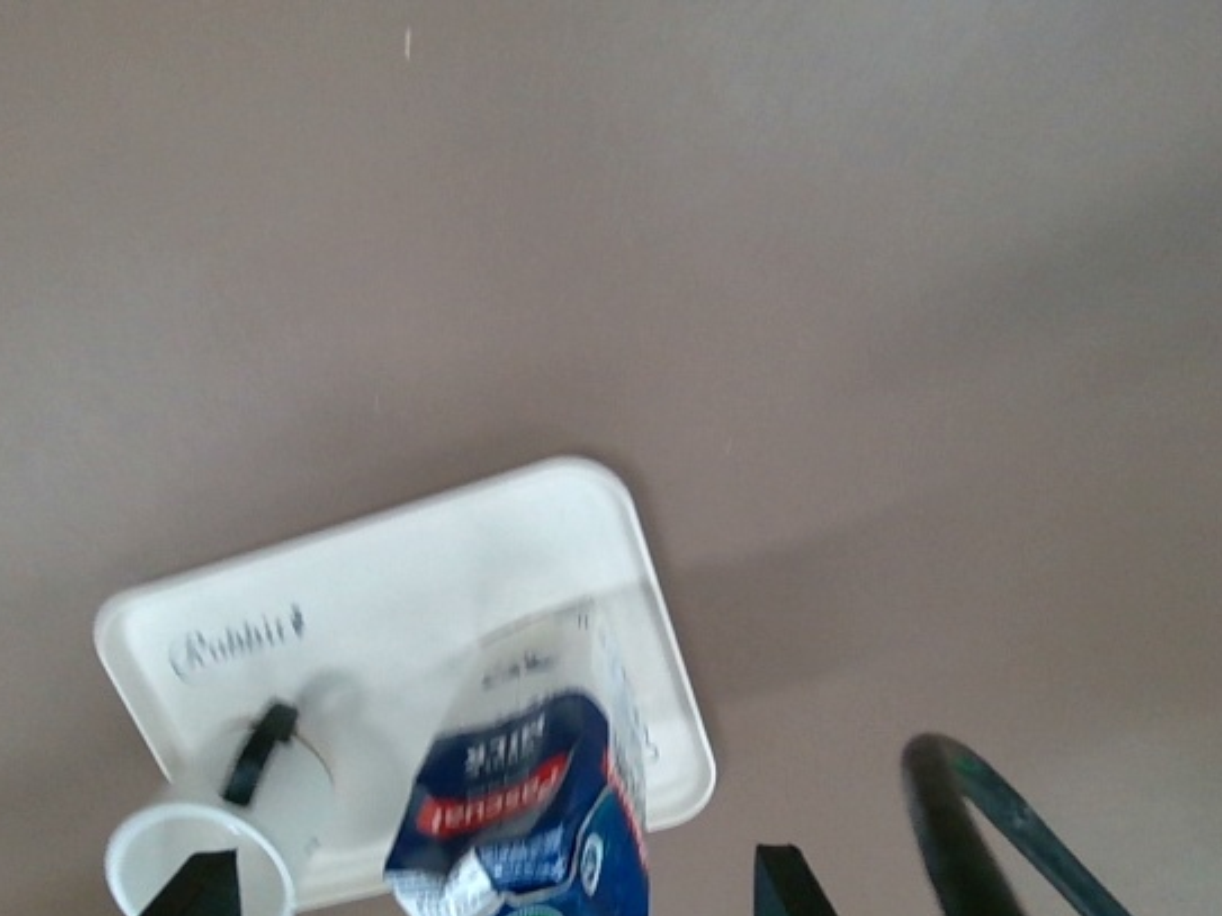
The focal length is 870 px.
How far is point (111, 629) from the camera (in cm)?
48.1
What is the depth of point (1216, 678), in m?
0.45
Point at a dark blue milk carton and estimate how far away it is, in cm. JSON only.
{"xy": [516, 856], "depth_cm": 26.7}
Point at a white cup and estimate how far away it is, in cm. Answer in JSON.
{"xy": [271, 833], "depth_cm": 42.4}
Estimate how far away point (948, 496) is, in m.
0.43
